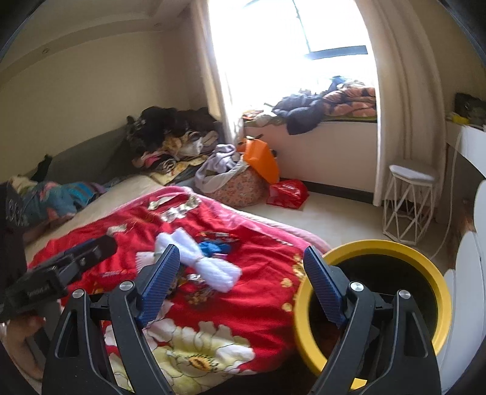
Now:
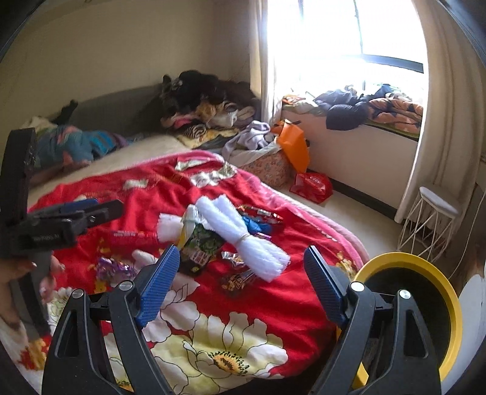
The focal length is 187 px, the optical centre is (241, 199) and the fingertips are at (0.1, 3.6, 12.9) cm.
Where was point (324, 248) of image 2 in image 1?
[279, 254]
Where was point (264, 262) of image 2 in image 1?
[215, 277]
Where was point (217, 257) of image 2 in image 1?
[186, 279]
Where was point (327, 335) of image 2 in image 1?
[293, 332]
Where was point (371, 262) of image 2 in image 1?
[329, 255]
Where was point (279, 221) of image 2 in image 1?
[235, 238]
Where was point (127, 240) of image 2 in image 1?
[113, 279]
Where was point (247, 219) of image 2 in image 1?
[206, 243]
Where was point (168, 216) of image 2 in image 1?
[143, 253]
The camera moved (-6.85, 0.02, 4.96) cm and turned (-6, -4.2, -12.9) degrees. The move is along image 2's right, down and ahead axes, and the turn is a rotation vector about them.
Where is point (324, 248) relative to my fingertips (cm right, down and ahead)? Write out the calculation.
Same point in image 1: (279, 254)
Lens distortion: too large to triangulate
Depth by eye ≈ 29.5 cm
Right of the camera ≈ 14.4 cm
Down from the camera ≈ 8.5 cm
Offset = (right, down, depth) − fingertips = (14.4, 8.5, 29.5) − (0.1, 3.6, 12.9) = (14.3, 4.9, 16.6) cm
If I closed now, would that point be between the fingertips? no
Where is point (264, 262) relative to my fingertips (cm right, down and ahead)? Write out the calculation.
Same point in image 1: (215, 277)
Lens distortion: too large to triangulate
Depth by eye ≈ 22.2 cm
Right of the camera ≈ 2.8 cm
Down from the camera ≈ 7.8 cm
Offset = (right, down, depth) − fingertips = (2.8, 7.8, 22.2) − (0.1, 3.6, 12.9) = (2.7, 4.2, 9.3) cm
If I closed now, would that point be between the fingertips? no
